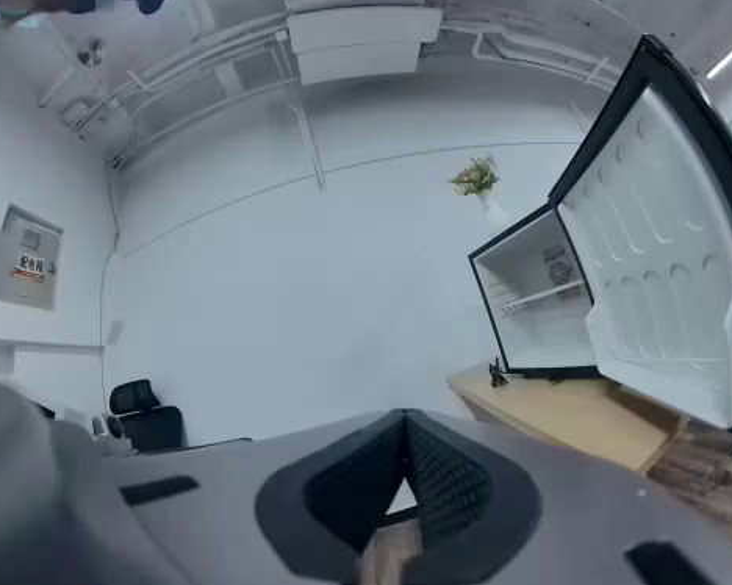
[request] Is the spot at pixel (235, 274) out past 3 m from the camera? (Y/N)
[reply] N
[request] Which is the closer of the two, the spot at pixel (308, 111) or the spot at pixel (451, 299)? Tell me briefly.
[reply] Should be the spot at pixel (451, 299).
[request] Tell me the distance from the camera to the spot at pixel (437, 94). Answer in m. Tell me briefly.
[reply] Roughly 1.55 m from the viewpoint.
[request] Along the viewing direction, how far away is the spot at pixel (247, 197) (m)? Answer in a sentence.
[reply] Its depth is about 1.45 m.
[request] What depth does the camera see the spot at pixel (229, 271) at (m)? Tell me briefly.
[reply] Looks like 1.37 m.
[request] From this vantage point, how far off is the spot at pixel (291, 185) (m)? Answer in a sentence.
[reply] Its depth is about 1.45 m.
[request] I want to know how far the spot at pixel (247, 197) is from the spot at pixel (229, 271). Answer in m. Answer in a sentence.
[reply] My estimate is 0.49 m.
